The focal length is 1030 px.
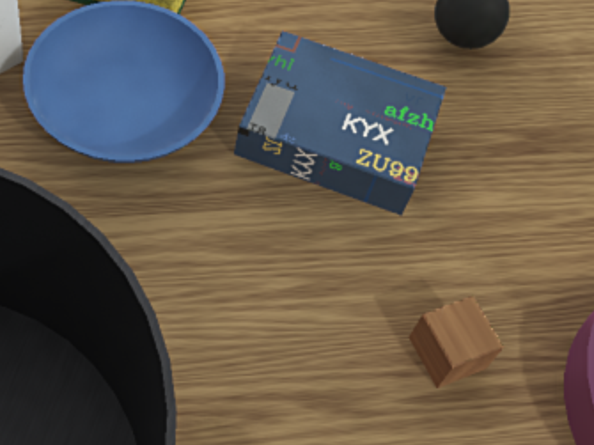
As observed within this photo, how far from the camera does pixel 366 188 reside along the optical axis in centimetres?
50.5

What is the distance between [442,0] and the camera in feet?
1.816

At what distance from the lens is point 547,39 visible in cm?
58.8

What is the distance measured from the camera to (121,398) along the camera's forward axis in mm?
433

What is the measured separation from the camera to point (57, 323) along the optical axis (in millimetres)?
442

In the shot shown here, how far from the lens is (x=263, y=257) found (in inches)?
19.34

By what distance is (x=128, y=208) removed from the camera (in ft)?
1.617

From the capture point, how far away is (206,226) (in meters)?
0.495

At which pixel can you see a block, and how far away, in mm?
[454, 341], 456 mm

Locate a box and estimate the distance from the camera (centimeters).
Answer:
[341, 123], 50.4 centimeters
